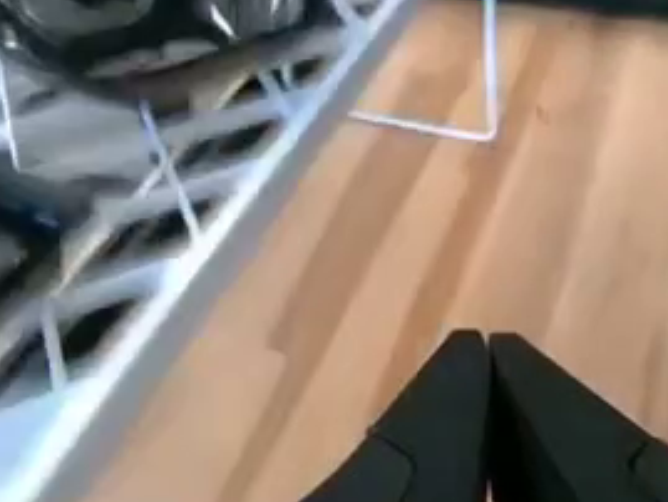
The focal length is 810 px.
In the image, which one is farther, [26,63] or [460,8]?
[460,8]

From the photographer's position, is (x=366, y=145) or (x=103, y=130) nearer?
(x=103, y=130)

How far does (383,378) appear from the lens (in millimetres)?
306

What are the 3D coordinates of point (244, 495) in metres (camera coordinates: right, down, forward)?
(-0.030, 0.083, 0.280)

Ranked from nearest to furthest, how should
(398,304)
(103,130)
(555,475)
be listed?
(555,475)
(103,130)
(398,304)

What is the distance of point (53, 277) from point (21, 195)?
2.2 centimetres

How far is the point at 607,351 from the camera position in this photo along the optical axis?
302 mm

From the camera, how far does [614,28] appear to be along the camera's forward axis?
0.467 meters

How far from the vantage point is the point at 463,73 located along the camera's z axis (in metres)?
0.449

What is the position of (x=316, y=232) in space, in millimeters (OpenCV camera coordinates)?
(-7, -9, 370)

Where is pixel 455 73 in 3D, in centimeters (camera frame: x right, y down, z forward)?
(6.9, -10.0, 44.9)

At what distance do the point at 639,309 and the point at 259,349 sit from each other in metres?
0.153

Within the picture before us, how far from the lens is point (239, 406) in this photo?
1.007 feet

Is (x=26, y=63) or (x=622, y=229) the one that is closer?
(x=26, y=63)

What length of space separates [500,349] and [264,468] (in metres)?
0.203

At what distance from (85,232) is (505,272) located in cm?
22.5

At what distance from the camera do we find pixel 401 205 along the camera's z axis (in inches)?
14.79

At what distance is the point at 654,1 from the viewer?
18.56 inches

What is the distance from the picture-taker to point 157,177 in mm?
155

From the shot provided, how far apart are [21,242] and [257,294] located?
7.97 inches

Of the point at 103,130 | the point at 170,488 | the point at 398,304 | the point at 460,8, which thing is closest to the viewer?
the point at 103,130

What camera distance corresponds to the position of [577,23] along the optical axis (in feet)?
1.553

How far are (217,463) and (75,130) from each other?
0.157 meters
